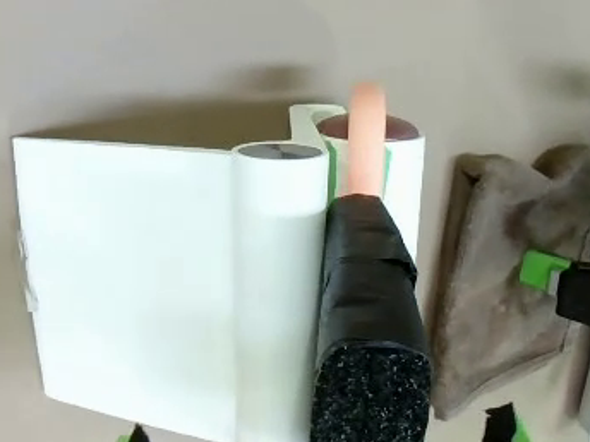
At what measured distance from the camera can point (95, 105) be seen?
0.703 ft

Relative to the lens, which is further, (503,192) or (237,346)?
(503,192)

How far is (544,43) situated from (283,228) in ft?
0.913

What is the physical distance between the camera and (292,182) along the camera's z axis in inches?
6.14

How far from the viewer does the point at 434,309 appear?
35.6cm

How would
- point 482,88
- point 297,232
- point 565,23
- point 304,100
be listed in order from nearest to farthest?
point 297,232 < point 304,100 < point 482,88 < point 565,23

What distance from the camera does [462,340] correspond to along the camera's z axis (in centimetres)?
36.0

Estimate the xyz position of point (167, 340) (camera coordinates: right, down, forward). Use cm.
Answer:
(-4.1, 3.9, 19.7)

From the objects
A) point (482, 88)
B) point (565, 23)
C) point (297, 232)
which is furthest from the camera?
point (565, 23)

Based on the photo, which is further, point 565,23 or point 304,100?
point 565,23

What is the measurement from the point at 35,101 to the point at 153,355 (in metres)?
0.097

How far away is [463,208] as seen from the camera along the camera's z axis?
0.348 m

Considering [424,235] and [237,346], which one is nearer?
[237,346]

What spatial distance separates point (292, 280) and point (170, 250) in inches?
1.75

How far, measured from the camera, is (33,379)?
0.226m

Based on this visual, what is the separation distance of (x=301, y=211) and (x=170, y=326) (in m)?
0.066

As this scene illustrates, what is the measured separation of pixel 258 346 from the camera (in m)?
0.171

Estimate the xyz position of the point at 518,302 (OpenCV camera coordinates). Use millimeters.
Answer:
(149, 53, 392)

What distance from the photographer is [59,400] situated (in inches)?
8.85

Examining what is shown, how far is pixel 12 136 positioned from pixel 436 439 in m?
0.330

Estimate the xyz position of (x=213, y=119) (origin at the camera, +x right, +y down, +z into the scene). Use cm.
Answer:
(-3.2, -4.1, 24.4)

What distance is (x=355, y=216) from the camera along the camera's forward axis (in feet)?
0.527

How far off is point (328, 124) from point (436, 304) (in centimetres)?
16.6
